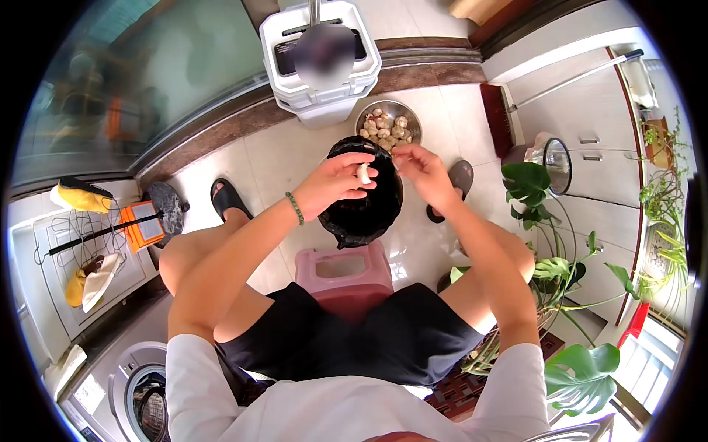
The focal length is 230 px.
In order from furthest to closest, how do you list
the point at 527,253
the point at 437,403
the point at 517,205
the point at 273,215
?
the point at 517,205
the point at 437,403
the point at 527,253
the point at 273,215

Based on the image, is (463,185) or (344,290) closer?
(344,290)

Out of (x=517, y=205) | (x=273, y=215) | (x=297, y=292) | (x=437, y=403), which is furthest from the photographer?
(x=517, y=205)

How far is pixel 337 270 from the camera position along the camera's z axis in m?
0.660

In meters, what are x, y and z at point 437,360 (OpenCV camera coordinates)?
(0.171, 0.276, 0.399)

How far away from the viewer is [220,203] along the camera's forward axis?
71.1 centimetres

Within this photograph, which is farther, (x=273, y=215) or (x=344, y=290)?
(x=344, y=290)

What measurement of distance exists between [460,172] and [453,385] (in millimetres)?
811

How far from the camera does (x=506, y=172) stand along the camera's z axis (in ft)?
2.125

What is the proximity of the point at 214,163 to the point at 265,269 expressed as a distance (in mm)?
460

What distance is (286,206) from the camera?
1.016ft

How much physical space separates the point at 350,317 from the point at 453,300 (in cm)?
22.9

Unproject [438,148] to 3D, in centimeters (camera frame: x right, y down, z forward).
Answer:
(32.0, -31.7, 81.2)

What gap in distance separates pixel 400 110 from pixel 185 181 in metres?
0.910

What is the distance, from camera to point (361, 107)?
0.762 m

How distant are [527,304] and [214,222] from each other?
0.935 meters

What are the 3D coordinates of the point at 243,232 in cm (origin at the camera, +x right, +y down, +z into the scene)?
(-15.2, 0.3, 27.9)

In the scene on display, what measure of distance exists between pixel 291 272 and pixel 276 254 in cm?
8.9

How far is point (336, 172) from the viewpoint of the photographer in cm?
34.6

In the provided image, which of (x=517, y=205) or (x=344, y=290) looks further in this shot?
(x=517, y=205)

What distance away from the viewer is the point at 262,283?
0.825 m

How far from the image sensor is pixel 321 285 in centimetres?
60.0

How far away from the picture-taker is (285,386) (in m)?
0.269
